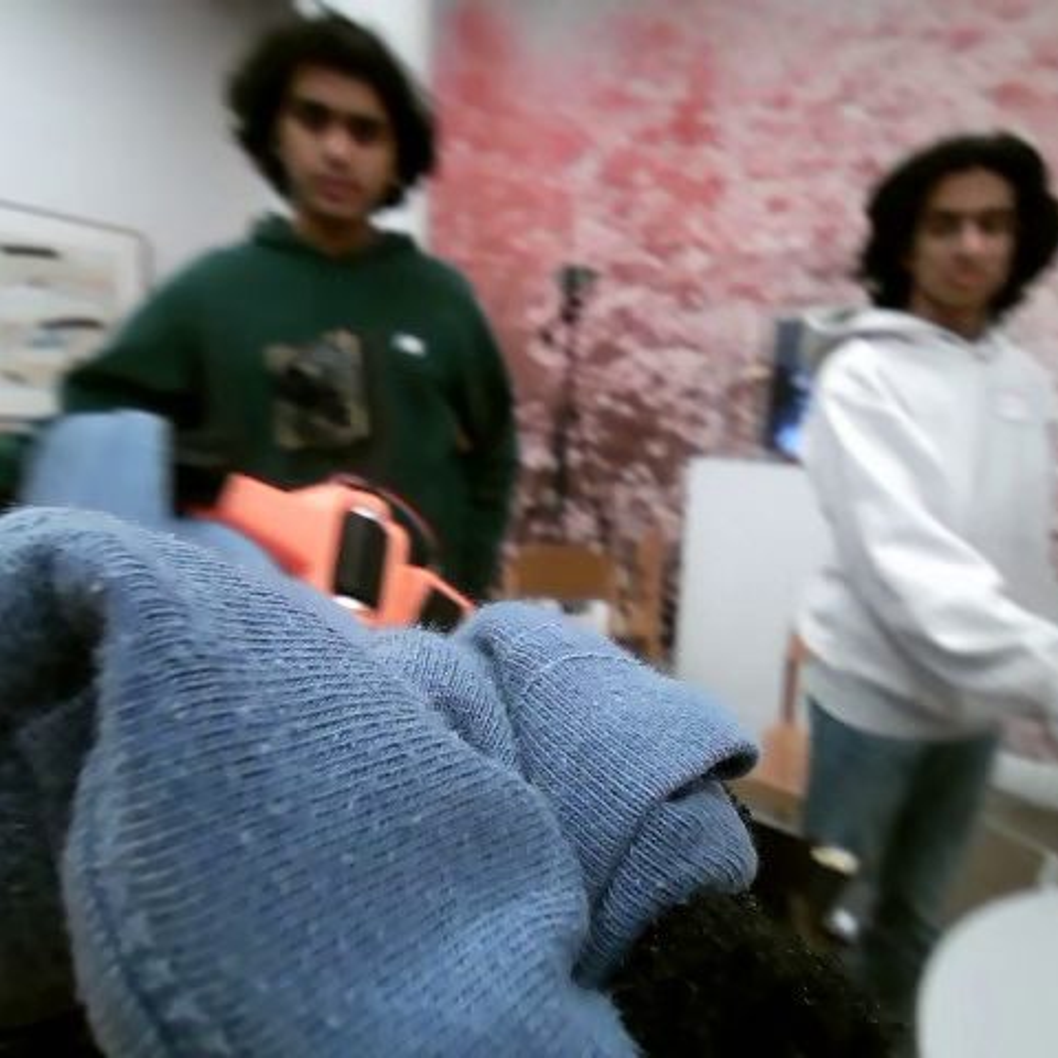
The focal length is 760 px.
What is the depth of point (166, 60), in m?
3.510
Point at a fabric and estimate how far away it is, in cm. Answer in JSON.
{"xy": [937, 605], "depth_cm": 85.1}
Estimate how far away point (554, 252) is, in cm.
308.3
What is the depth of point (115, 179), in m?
3.453
